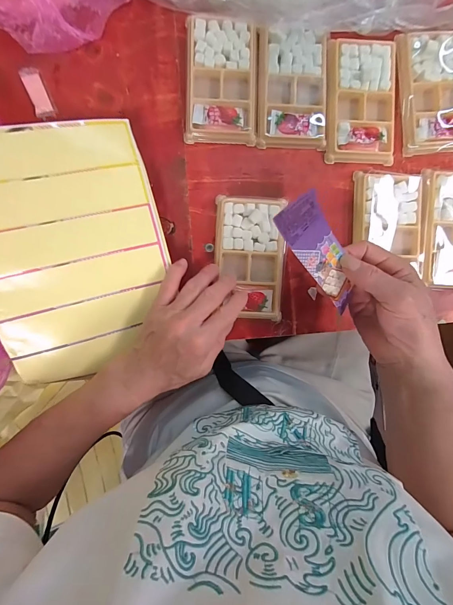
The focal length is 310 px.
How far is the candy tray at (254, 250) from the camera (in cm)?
35.3
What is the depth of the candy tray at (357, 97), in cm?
35.2
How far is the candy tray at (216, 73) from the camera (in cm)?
34.7
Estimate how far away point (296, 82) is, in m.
0.34
